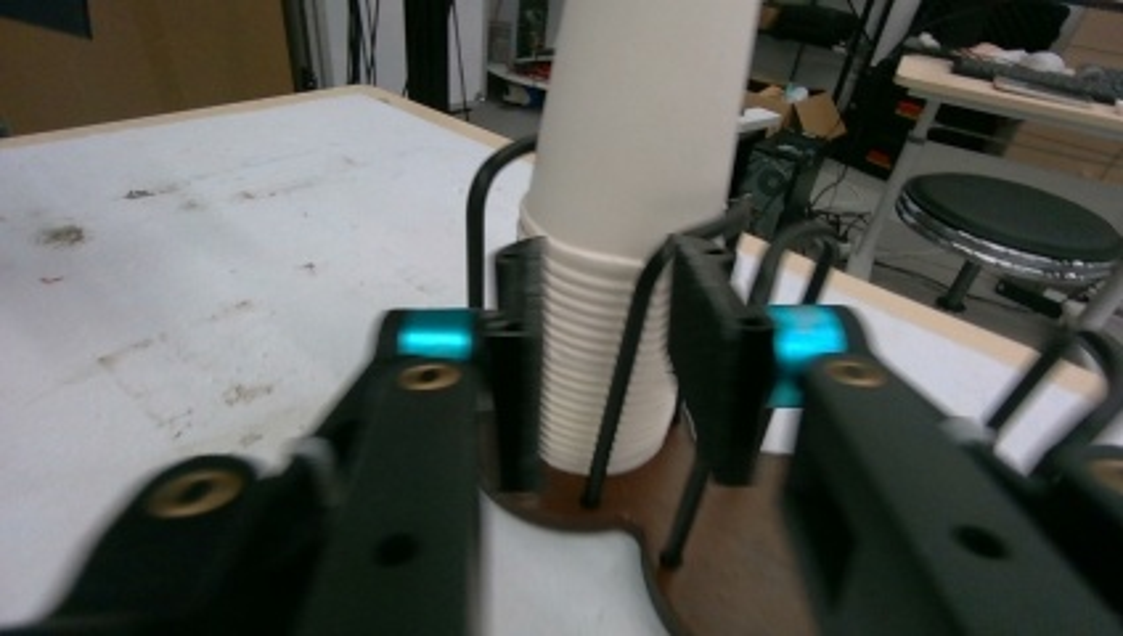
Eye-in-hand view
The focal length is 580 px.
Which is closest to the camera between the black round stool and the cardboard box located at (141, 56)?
the black round stool
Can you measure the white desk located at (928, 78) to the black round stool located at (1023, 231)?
45.8 cm
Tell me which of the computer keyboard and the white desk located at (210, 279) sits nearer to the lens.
the white desk
